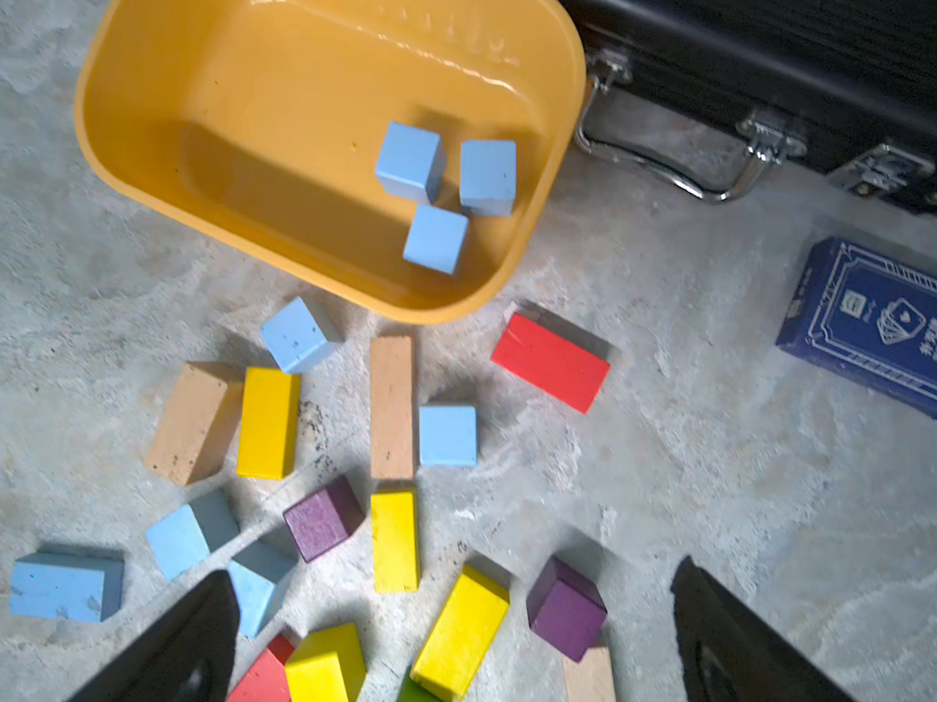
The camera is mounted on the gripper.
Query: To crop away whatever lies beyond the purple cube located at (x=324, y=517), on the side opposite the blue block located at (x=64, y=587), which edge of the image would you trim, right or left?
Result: right
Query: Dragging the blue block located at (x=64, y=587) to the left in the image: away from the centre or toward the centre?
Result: away from the centre
